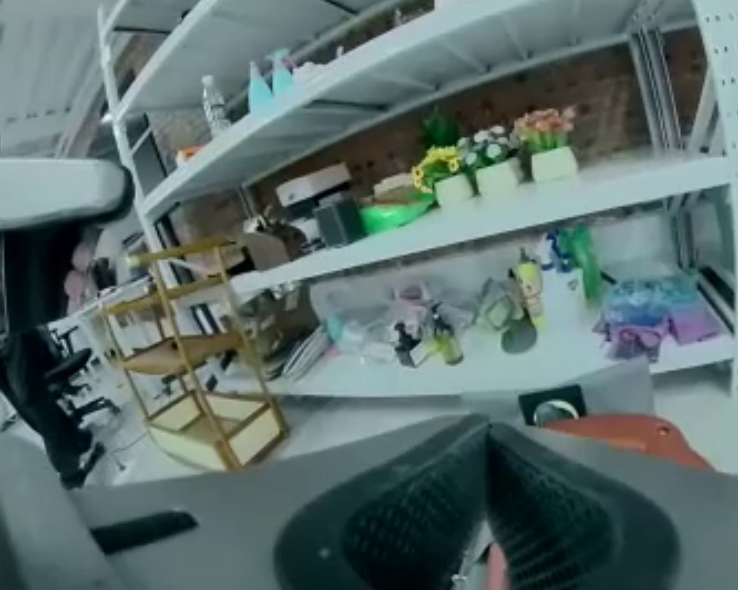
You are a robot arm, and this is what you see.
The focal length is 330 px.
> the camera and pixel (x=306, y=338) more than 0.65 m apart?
Yes.
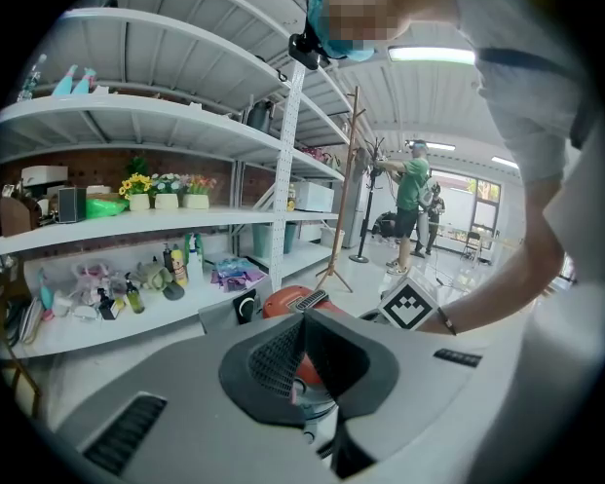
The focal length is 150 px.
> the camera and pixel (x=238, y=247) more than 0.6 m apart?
Yes.
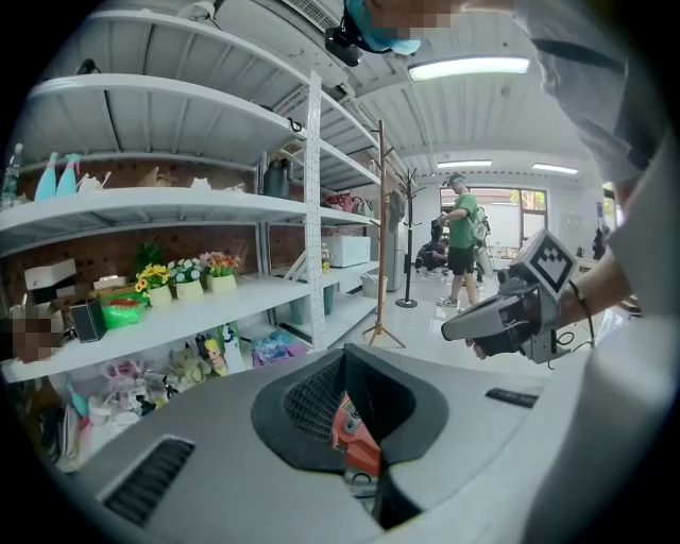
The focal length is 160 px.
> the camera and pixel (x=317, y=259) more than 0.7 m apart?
Yes.
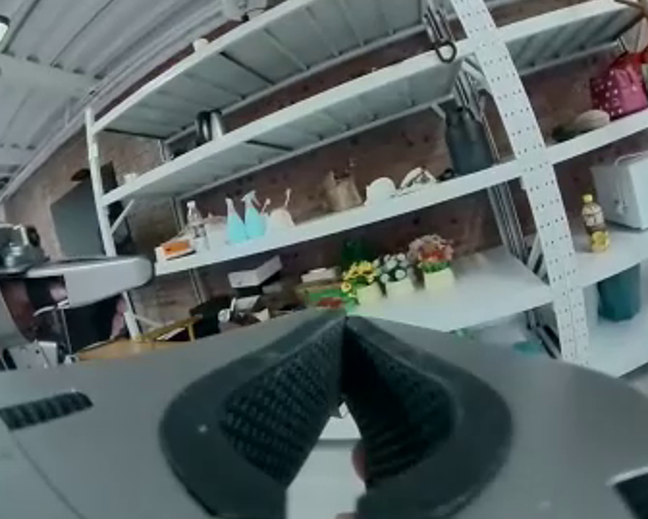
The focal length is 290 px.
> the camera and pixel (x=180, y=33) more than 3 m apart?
No.
